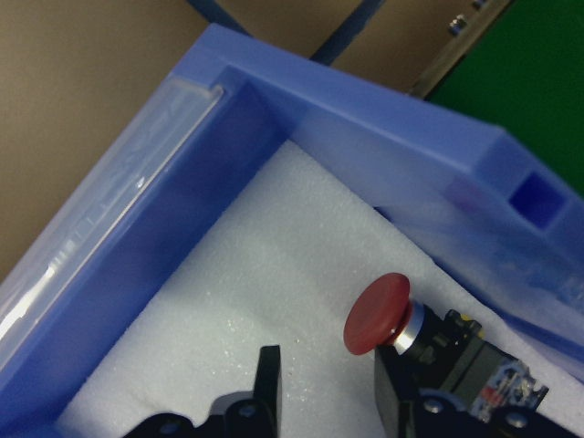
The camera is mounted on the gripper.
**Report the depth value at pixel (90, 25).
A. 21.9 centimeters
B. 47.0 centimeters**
A. 21.9 centimeters

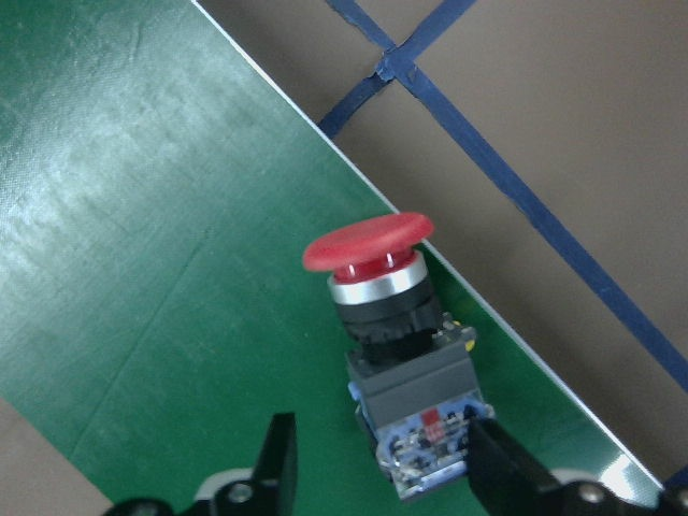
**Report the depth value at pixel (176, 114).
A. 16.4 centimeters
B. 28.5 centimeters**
A. 16.4 centimeters

